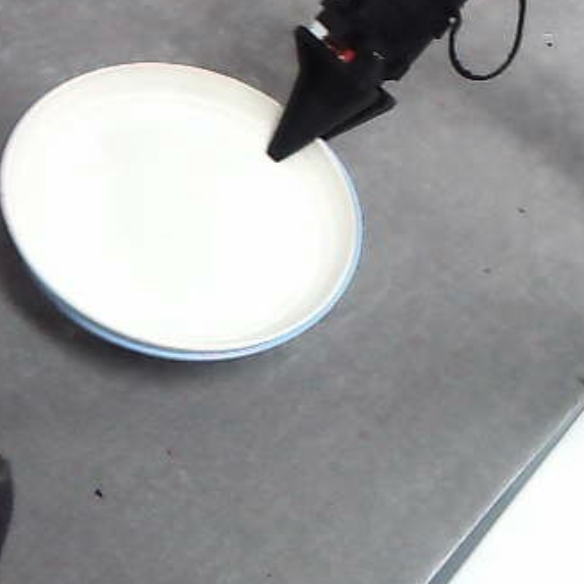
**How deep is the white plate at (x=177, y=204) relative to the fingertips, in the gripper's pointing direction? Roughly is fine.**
Close to 39 cm.

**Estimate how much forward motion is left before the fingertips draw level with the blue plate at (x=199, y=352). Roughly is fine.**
The blue plate at (x=199, y=352) is 30 cm ahead.

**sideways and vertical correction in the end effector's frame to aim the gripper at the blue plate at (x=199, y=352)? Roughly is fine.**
Aligning the claw with the blue plate at (x=199, y=352) in the tool frame takes 7 cm left and 12 cm down.

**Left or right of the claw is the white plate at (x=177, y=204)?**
The white plate at (x=177, y=204)? left.

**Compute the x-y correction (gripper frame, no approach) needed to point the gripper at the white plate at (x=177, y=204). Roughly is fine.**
The gripper should go 9 cm left and 7 cm down.

